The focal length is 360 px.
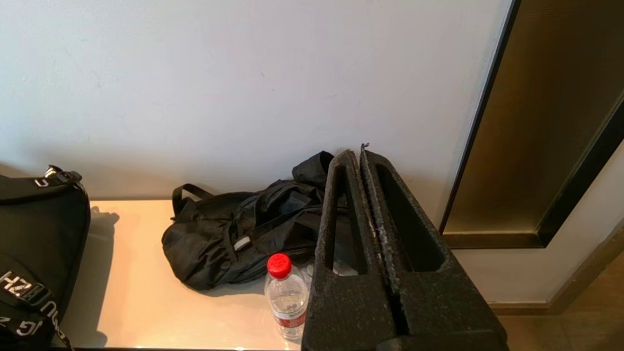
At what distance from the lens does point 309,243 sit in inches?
24.83

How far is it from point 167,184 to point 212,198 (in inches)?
5.45

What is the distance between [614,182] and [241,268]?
2.753ft

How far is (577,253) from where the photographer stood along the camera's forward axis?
105.8cm

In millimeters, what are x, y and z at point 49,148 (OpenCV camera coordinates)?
(-572, -59, 786)

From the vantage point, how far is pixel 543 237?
3.244ft

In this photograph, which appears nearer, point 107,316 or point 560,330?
point 107,316

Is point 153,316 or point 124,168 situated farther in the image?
point 124,168

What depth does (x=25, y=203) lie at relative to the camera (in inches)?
25.65

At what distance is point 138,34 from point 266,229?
395 millimetres

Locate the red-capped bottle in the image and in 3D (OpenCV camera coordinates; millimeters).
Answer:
(284, 295), at (-39, 172, 521)

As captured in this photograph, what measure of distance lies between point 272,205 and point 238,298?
7.30 inches

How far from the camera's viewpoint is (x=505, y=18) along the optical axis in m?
0.546

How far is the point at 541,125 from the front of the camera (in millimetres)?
714

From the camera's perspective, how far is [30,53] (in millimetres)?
623

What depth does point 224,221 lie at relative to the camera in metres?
0.735

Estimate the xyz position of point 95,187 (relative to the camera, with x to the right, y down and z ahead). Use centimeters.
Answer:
(-52.2, 2.9, 87.3)

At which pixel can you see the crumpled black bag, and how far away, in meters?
[239,232], 0.702 meters
